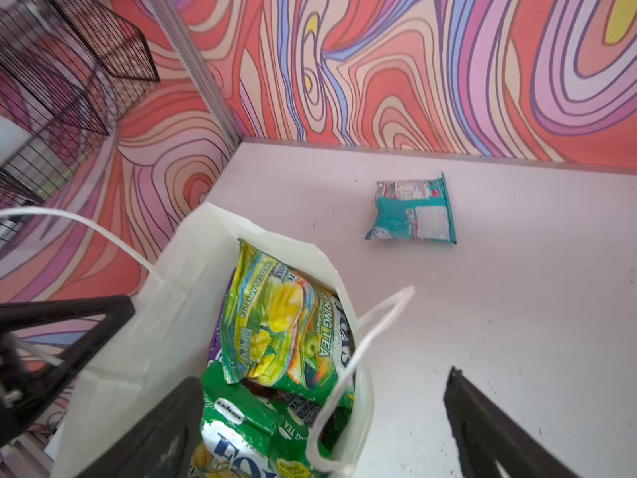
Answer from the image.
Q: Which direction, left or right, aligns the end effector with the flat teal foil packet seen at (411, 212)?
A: right
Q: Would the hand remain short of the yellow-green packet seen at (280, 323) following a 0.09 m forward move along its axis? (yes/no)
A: yes
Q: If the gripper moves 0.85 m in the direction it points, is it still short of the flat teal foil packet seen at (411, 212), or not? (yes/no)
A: no
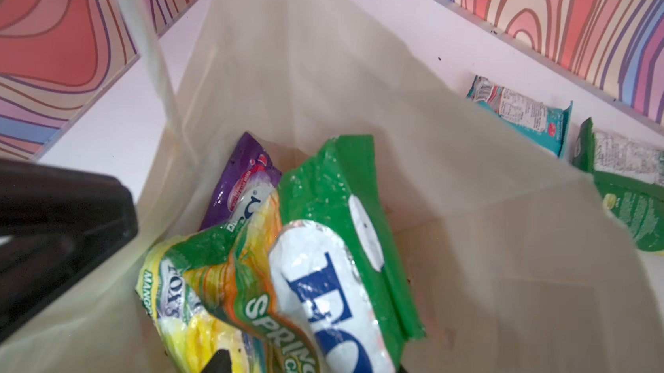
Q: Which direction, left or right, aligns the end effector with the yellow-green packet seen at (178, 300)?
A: left
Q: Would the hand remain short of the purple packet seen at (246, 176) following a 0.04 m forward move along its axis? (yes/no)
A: yes
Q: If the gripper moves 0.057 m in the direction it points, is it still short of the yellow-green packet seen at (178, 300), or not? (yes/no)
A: no
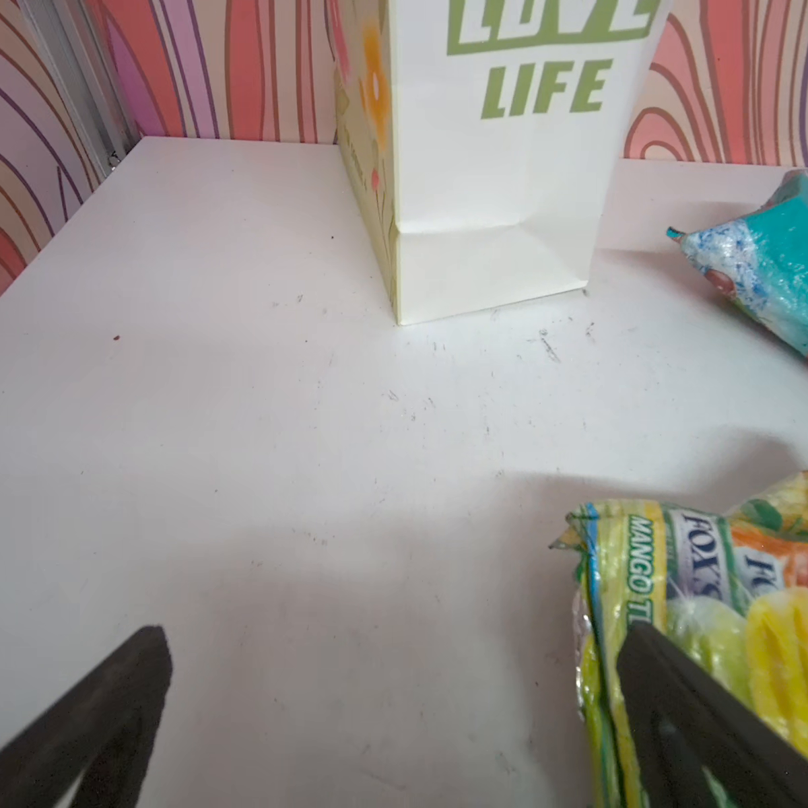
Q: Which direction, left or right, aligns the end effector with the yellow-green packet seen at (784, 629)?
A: right
